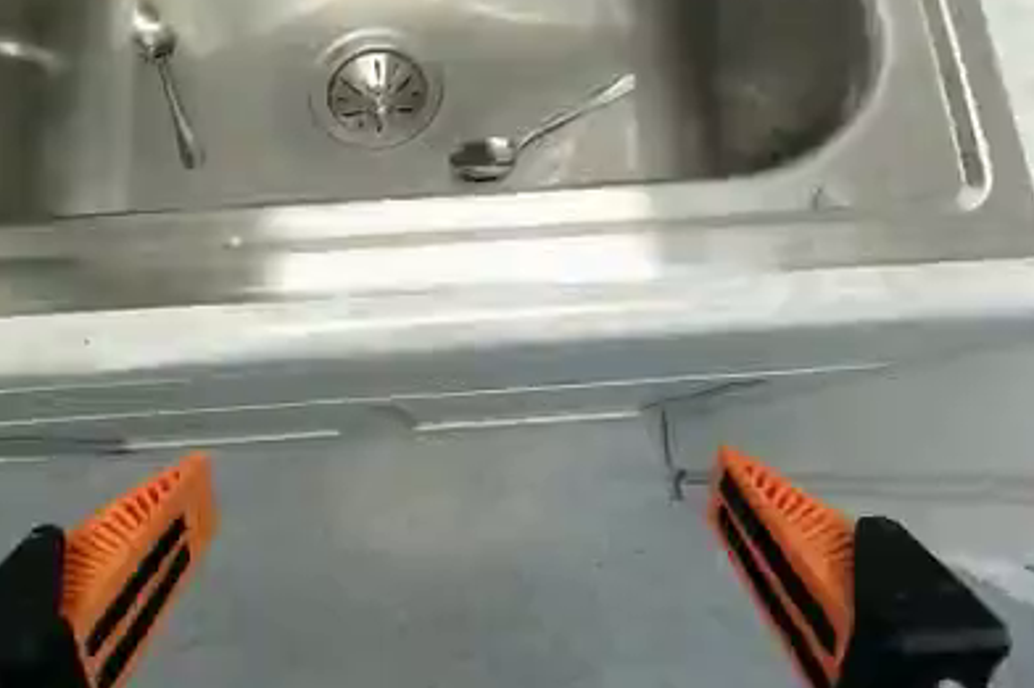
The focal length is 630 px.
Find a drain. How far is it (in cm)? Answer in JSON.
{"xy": [375, 101], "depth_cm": 51.8}
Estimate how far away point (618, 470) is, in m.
1.061
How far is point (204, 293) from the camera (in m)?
0.271
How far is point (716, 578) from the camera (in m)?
1.025
